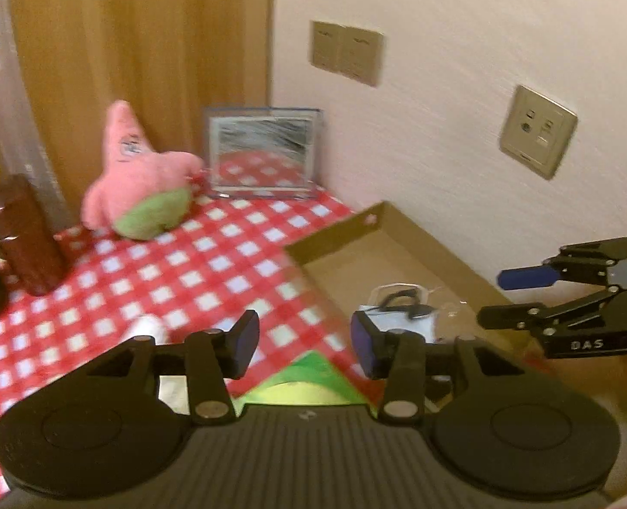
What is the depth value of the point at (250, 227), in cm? 56.9
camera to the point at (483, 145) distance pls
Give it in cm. 36.1
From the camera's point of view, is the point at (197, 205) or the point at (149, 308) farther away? point at (197, 205)
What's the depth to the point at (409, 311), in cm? 42.3
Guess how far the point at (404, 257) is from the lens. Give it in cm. 53.8
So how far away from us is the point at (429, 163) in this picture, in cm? 44.7
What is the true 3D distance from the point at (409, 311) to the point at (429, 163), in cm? 21.9
